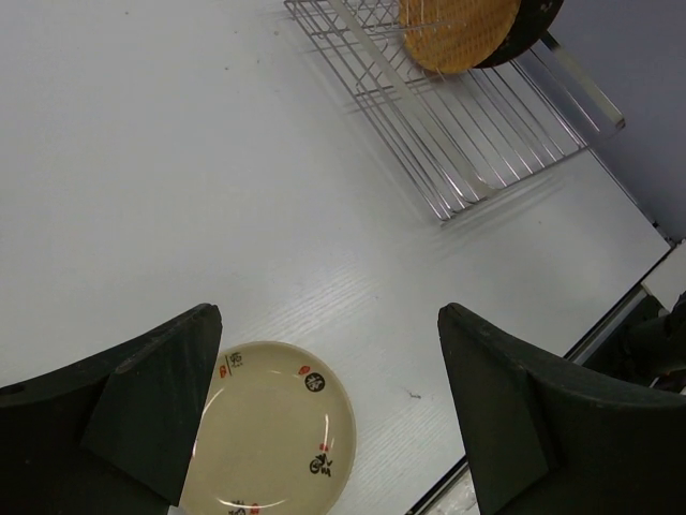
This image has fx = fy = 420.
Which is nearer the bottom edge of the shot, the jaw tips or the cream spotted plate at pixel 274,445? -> The cream spotted plate at pixel 274,445
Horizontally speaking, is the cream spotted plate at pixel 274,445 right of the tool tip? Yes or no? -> No
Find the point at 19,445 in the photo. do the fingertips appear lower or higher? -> Higher
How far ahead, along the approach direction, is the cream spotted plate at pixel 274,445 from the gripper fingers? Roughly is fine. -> About 2 centimetres
